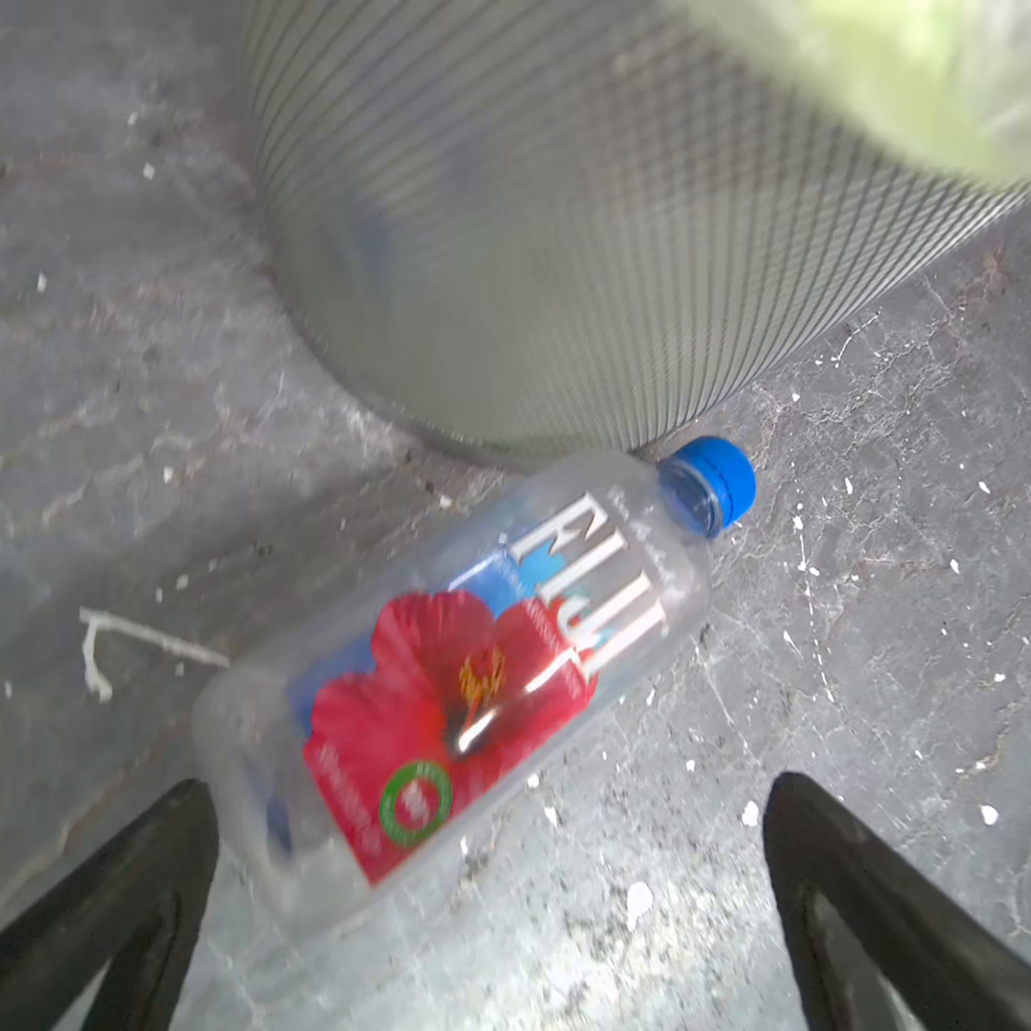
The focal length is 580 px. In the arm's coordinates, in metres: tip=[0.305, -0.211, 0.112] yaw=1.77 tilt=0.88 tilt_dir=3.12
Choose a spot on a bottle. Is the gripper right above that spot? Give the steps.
Bottle: at (456, 679)
Where the gripper would land: (455, 802)
Error right in the picture ≈ 0.000 m
Error up in the picture ≈ 0.024 m
Picture right, in the arm's axes = (cos(yaw), sin(yaw)) = (cos(1.77), sin(1.77)) = (-0.198, 0.980)
Picture up, in the arm's axes = (-sin(yaw), cos(yaw)) = (-0.980, -0.198)
Move = error right × picture right + error up × picture up = 0.000 × (-0.198, 0.980) + 0.024 × (-0.980, -0.198) = (-0.024, -0.005) m
New position = tip + move = (0.305, -0.211) + (-0.024, -0.005) = (0.281, -0.216) m
Distance to move = √((-0.024)² + (-0.005)²) = 0.025 m
Lined up (within 0.02 m)? 0.025 ≥ 0.02, so no
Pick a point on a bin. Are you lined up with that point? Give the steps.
Bin: at (564, 267)
Where the gripper would land: (455, 802)
Error right in the picture ≈ 0.014 m
Error up in the picture ≈ 0.100 m
Picture right, in the arm's axes = (cos(yaw), sin(yaw)) = (cos(1.77), sin(1.77)) = (-0.198, 0.980)
Picture up, in the arm's axes = (-sin(yaw), cos(yaw)) = (-0.980, -0.198)
Move = error right × picture right + error up × picture up = 0.014 × (-0.198, 0.980) + 0.100 × (-0.980, -0.198) = (-0.101, -0.006) m
New position = tip + move = (0.305, -0.211) + (-0.101, -0.006) = (0.204, -0.217) m
Distance to move = √((-0.101)² + (-0.006)²) = 0.101 m
Lined up (within 0.02 m)? 0.101 ≥ 0.02, so no
